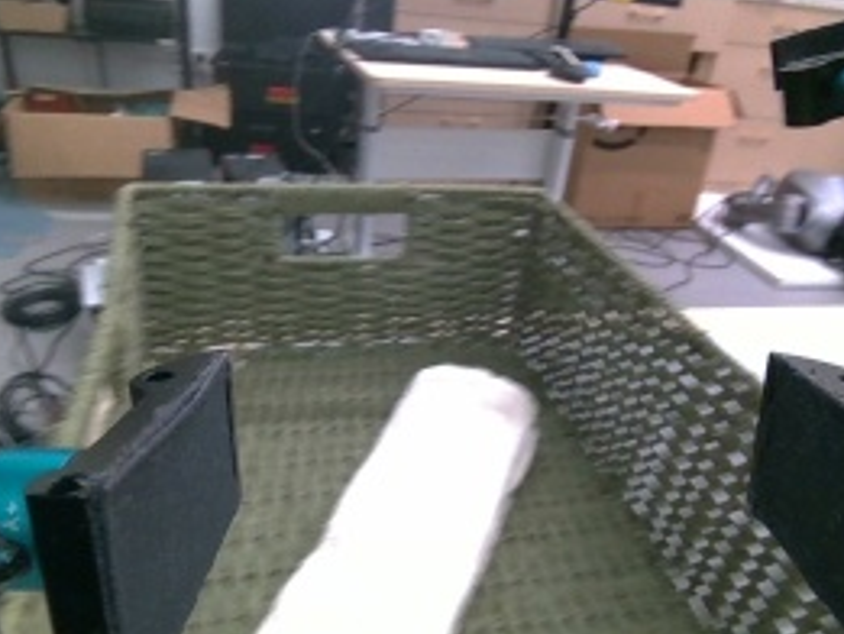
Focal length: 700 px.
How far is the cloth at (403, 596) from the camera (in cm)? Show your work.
True size ≈ 7.4 cm
Endpoints: (317, 542), (456, 630)
Apparent size = √((456 − 317)² + (630 − 542)²) = 165 px
Distance = focal length × true size / apparent size = 700 × 7.4 / 165 = 31.4 cm
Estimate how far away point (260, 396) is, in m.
0.430
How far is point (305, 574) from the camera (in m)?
0.302
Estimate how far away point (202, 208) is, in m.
0.414
